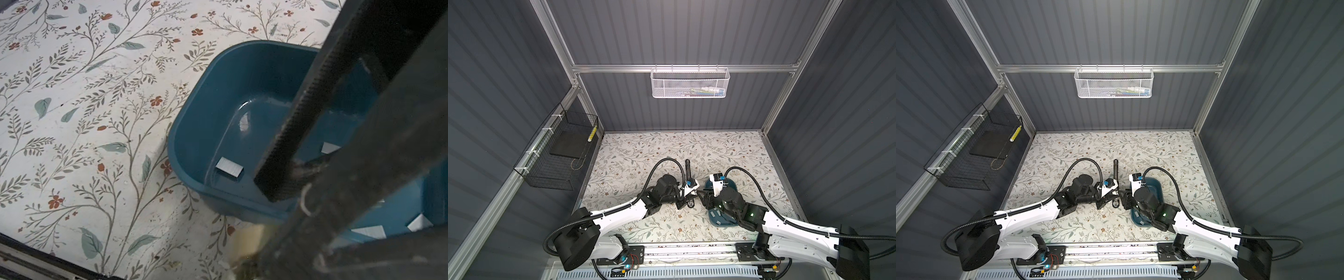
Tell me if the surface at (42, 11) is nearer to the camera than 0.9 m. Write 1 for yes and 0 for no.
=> 1
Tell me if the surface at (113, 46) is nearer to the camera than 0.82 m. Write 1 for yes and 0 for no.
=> 1
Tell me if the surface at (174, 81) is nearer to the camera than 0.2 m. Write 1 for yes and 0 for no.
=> 0
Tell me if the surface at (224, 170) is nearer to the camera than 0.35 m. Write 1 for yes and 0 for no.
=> 1
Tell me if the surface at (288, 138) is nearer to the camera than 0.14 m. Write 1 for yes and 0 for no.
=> 1
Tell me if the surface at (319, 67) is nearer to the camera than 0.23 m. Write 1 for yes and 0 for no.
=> 1
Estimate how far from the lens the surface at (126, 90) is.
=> 0.379 m
